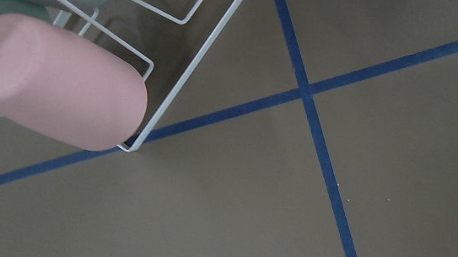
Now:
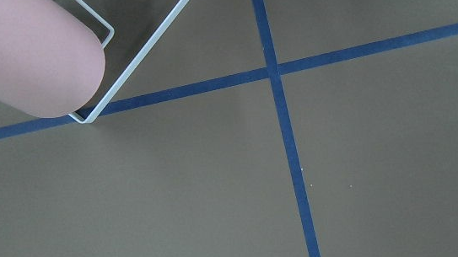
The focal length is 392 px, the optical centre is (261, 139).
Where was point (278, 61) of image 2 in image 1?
[310, 82]
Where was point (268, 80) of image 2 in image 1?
[301, 100]
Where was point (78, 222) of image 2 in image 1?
[129, 244]
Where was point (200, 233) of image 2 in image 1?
[242, 252]
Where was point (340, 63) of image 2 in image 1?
[371, 79]
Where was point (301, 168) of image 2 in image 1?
[338, 185]
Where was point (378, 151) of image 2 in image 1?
[415, 165]
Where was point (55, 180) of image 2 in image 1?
[106, 205]
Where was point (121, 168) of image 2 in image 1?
[166, 192]
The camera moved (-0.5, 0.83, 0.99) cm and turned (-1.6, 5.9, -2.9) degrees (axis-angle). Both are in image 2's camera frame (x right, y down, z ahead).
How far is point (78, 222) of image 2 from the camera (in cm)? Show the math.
In image 1: (129, 244)
Lens distortion: small
Without the rotation = (129, 244) rotated by (1.6, -5.9, 2.9) degrees = (78, 228)
Shift in y = 228 - 222 = 6 px, too small to triangulate
Depth ~ 35.3 cm
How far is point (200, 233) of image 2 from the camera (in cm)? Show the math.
In image 1: (242, 252)
Lens distortion: small
Without the rotation = (242, 252) rotated by (1.6, -5.9, 2.9) degrees = (196, 239)
Shift in y = 239 - 233 = 6 px, too small to triangulate
Depth ~ 35.3 cm
